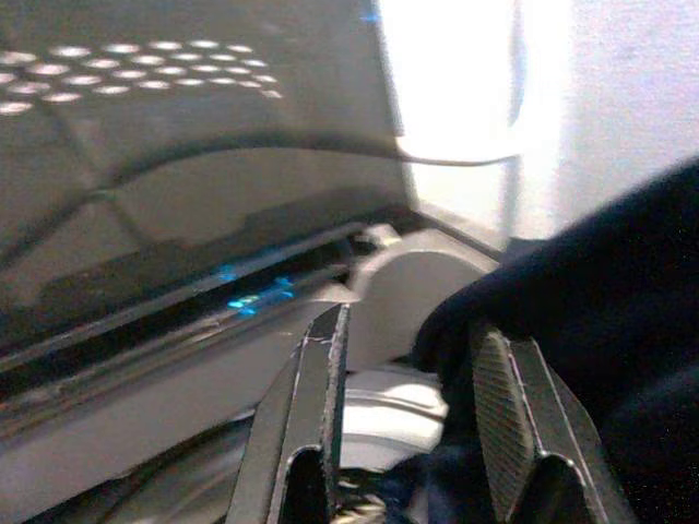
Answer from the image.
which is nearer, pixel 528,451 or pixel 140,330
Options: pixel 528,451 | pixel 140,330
pixel 528,451
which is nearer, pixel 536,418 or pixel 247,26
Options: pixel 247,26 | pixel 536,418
pixel 536,418
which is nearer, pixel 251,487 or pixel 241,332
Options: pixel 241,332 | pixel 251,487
pixel 251,487
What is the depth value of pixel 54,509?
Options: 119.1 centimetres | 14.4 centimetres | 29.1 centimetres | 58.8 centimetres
29.1 centimetres
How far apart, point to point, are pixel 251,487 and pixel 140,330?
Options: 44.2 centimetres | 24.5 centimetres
24.5 centimetres
